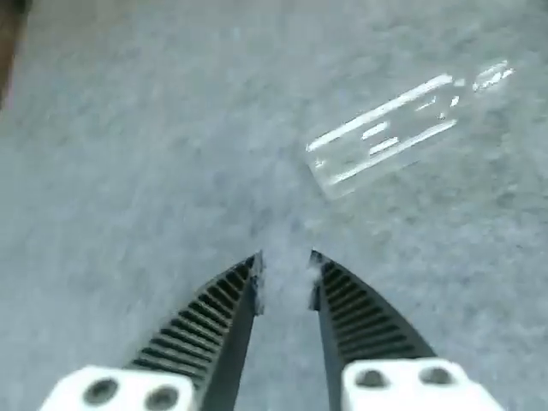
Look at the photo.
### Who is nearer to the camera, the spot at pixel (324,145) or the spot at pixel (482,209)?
The spot at pixel (482,209)

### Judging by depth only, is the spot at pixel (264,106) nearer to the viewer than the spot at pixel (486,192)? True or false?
False

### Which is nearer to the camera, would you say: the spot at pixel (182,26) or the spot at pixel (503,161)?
The spot at pixel (503,161)

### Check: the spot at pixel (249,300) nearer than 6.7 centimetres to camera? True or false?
False

